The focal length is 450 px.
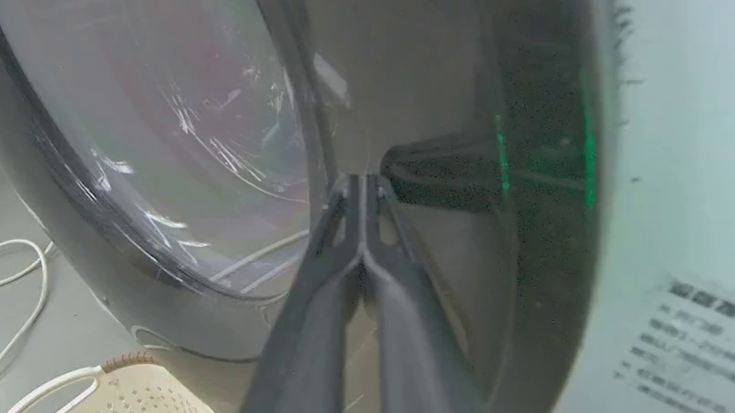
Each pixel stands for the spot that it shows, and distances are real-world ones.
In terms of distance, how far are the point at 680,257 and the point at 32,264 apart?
3.087ft

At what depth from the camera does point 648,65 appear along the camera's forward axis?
0.291ft

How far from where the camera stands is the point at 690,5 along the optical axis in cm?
7.9

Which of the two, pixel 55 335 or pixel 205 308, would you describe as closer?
pixel 205 308

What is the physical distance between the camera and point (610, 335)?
0.134m

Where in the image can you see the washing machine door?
(138,113)

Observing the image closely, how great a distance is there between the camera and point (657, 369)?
0.131 meters

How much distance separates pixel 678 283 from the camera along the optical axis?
112mm

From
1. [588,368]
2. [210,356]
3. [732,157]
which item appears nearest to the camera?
[732,157]

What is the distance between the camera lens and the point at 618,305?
0.126 meters

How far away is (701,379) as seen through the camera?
12.4 centimetres

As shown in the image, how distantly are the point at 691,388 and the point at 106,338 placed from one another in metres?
0.729

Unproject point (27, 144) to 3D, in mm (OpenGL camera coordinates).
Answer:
(-274, 49, -343)

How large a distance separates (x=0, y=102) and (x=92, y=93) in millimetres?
73

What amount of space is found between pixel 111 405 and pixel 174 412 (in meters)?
0.069

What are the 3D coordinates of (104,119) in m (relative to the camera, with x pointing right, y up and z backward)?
(-0.212, 0.070, -0.346)

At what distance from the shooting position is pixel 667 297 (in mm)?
116

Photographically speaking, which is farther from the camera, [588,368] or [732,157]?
[588,368]
